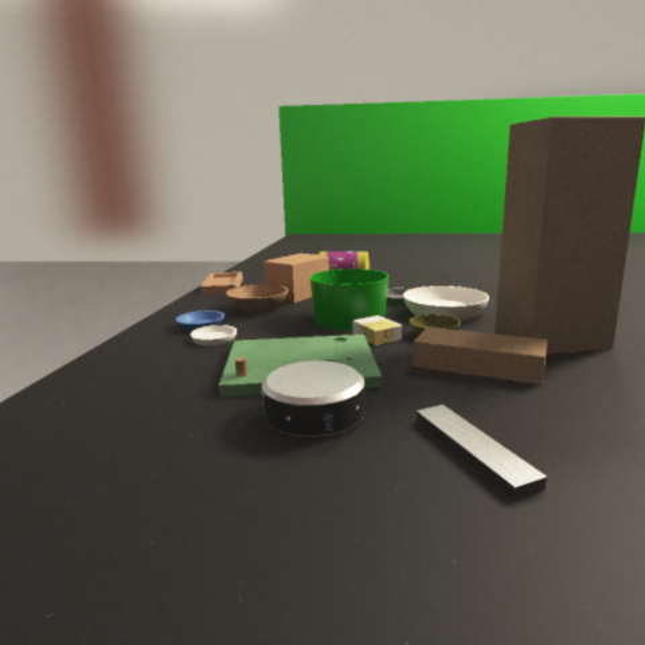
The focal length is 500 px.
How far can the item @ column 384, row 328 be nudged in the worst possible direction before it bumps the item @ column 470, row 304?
6.5 cm
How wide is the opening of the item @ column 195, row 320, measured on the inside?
5.7 cm
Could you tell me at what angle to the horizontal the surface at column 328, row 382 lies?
0°
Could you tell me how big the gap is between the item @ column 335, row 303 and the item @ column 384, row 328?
1.0 cm
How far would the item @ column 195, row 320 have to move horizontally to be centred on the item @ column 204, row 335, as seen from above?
6.4 cm
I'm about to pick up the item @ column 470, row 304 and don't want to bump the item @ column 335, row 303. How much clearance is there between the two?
3.0 cm
